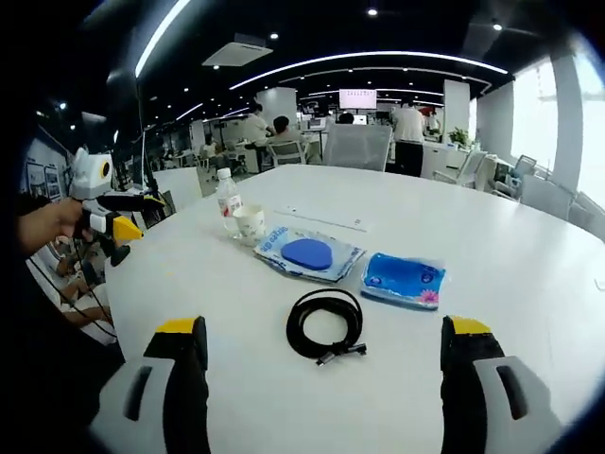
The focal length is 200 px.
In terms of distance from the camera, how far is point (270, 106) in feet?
15.383

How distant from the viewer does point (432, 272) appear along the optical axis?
0.965 ft

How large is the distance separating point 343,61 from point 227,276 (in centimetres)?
532.3

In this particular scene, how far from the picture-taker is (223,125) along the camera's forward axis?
16.174 ft

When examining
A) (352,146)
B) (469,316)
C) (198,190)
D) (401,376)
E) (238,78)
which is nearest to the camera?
(401,376)

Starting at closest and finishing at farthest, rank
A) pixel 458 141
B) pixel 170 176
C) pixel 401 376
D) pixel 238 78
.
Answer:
1. pixel 401 376
2. pixel 170 176
3. pixel 458 141
4. pixel 238 78

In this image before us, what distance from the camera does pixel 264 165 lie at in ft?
12.451

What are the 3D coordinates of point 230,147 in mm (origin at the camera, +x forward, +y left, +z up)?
(4373, 2221, 2109)

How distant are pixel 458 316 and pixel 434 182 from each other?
796 millimetres

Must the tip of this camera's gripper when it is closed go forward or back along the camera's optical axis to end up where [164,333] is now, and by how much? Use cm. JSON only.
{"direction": "back", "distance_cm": 6.2}

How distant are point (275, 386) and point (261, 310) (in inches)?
5.23

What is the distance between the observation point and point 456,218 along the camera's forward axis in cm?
52.1

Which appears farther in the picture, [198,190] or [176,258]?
[198,190]

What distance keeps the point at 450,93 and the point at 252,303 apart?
5.666 metres

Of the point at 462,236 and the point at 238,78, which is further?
the point at 238,78

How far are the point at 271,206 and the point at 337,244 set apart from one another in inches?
13.05

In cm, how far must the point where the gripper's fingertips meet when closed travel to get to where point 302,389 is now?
15.3

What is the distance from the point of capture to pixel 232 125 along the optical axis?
478.5cm

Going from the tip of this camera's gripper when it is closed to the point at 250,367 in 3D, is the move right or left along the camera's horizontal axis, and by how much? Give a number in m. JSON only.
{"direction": "left", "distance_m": 0.102}

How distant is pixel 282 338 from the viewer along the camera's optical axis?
0.835 feet

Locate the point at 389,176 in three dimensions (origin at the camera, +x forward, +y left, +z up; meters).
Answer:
(0.923, -0.354, 0.270)

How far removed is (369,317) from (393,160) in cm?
250.6

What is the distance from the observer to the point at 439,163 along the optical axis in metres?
2.358

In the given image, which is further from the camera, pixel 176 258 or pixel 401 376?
pixel 176 258

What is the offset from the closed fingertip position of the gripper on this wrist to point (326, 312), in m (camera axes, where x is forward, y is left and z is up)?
(0.165, -0.001, -0.071)

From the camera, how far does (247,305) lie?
1.008 feet

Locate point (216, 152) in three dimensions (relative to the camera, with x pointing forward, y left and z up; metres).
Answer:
(4.205, 2.528, 1.928)
